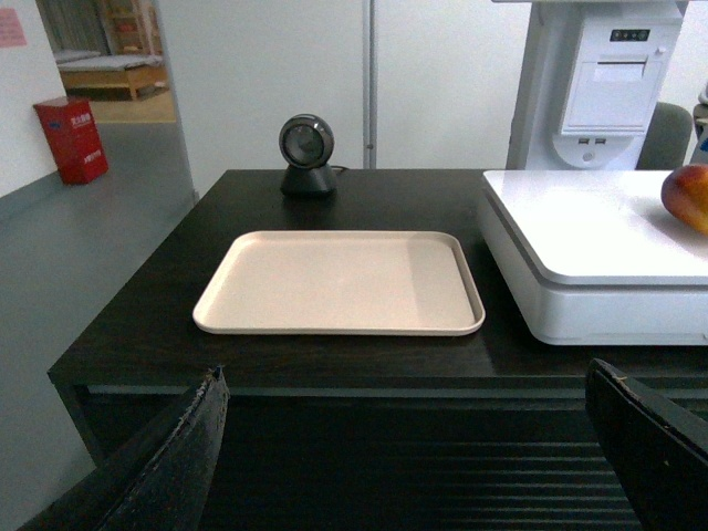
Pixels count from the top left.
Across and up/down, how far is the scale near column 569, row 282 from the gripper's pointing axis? 16.5 cm right, 12.6 cm down.
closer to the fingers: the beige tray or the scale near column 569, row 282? The scale.
